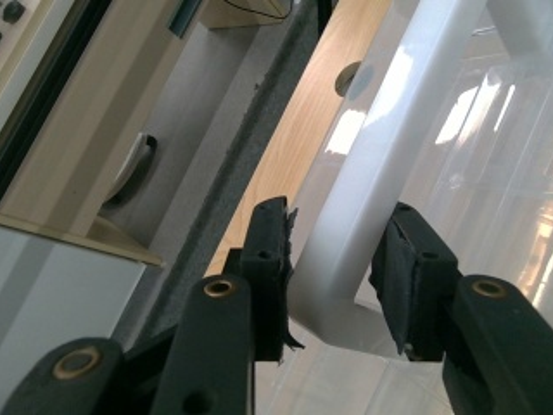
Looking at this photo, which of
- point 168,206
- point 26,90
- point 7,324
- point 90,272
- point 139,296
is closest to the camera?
point 26,90

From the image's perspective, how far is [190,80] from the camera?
1.874m

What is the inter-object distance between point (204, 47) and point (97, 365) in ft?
6.747

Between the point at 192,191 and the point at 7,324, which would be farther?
the point at 192,191

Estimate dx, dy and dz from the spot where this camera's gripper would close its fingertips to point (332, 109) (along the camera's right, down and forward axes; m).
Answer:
(0.053, -0.124, 0.332)

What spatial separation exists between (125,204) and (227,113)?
69.2 cm

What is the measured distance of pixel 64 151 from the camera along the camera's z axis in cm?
119.4

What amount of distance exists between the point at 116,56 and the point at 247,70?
56.9 cm

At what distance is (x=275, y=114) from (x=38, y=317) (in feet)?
3.461

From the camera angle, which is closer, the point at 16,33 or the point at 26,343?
the point at 16,33

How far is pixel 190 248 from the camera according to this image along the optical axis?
4.750 ft

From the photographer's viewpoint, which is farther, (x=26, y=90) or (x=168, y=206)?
(x=168, y=206)

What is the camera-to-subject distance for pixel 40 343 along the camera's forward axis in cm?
126.9

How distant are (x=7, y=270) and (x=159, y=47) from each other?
855mm

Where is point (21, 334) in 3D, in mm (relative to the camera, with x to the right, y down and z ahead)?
(-809, 404, 1220)

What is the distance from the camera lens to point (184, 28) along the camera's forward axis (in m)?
1.340

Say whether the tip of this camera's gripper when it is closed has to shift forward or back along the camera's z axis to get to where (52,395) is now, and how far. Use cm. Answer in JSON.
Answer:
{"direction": "back", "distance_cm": 6.2}

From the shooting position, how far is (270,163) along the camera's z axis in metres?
0.480

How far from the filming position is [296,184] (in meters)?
0.441

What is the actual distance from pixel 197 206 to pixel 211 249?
0.220 m

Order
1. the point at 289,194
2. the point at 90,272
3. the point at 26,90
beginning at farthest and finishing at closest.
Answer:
the point at 90,272 → the point at 26,90 → the point at 289,194

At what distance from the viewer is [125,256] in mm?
1404

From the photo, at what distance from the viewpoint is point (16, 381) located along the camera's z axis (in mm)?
1245

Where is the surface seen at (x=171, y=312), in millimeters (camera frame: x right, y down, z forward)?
(-381, 383, 1391)

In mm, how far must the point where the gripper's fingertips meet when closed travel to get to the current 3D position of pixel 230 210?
1289

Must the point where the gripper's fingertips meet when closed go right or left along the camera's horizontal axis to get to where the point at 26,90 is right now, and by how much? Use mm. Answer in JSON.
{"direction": "left", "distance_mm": 699}

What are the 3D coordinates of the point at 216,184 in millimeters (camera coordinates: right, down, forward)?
(-232, -92, 1483)
